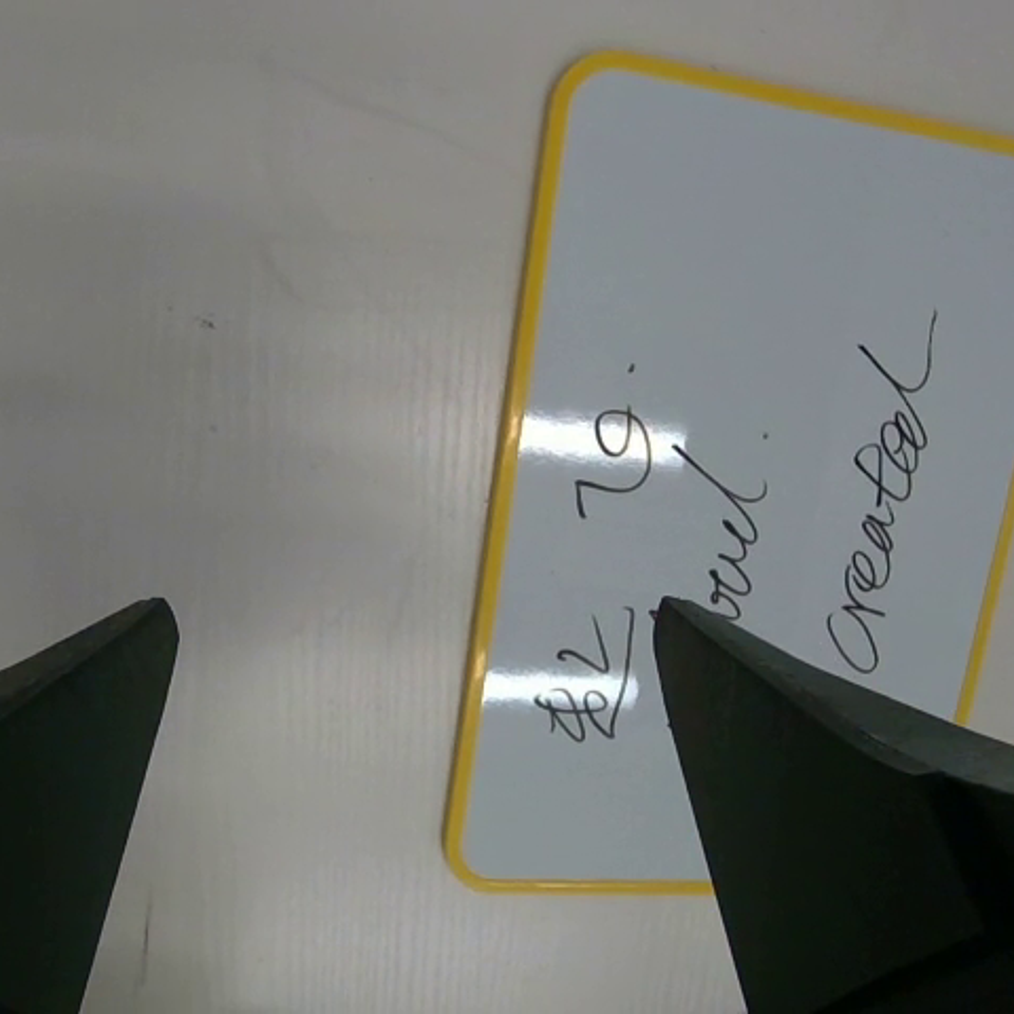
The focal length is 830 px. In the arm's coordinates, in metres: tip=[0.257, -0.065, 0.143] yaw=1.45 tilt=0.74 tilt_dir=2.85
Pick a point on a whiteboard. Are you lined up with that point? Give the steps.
Whiteboard: pixel (799, 296)
Going straight down, the gripper lands at: (354, 507)
Error right in the picture ≈ 0.159 m
Error up in the picture ≈ 0.073 m
Picture right, in the arm's axes = (cos(yaw), sin(yaw)) = (cos(1.45), sin(1.45)) = (0.121, 0.993)
Picture up, in the arm's axes = (-sin(yaw), cos(yaw)) = (-0.993, 0.121)
Move = error right × picture right + error up × picture up = 0.159 × (0.121, 0.993) + 0.073 × (-0.993, 0.121) = (-0.053, 0.167) m
Goal = tip + move = (0.257, -0.065) + (-0.053, 0.167) = (0.204, 0.102) m
Distance to move = √((-0.053)² + 0.167²) = 0.175 m
Lined up (within 0.02 m)? 0.175 ≥ 0.02, so no
